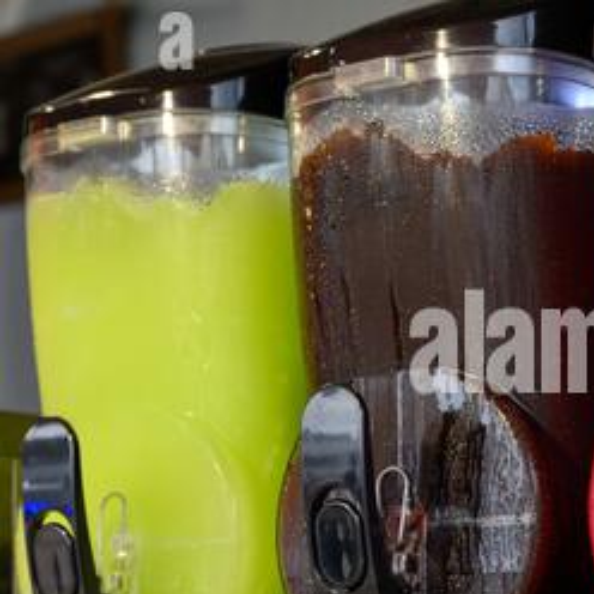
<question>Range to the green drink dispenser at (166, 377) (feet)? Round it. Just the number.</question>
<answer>6</answer>
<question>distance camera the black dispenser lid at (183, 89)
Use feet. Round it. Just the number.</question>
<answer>6</answer>
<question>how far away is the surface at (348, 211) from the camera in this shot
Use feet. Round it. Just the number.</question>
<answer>6</answer>
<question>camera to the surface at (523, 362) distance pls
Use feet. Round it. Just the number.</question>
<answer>5</answer>
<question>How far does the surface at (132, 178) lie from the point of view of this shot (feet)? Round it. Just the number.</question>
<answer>6</answer>
